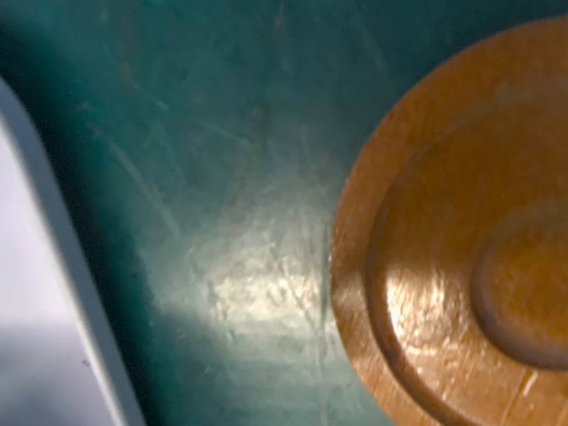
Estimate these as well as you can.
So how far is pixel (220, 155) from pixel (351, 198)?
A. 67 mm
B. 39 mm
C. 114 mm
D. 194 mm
B.
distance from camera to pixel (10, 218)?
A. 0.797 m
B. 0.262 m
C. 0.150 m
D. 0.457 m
C.
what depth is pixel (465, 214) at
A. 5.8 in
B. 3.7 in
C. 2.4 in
B.
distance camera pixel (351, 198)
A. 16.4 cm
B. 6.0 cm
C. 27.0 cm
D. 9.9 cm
D.
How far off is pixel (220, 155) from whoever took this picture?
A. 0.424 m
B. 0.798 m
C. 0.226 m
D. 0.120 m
D.
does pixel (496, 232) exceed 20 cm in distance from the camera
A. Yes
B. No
B.
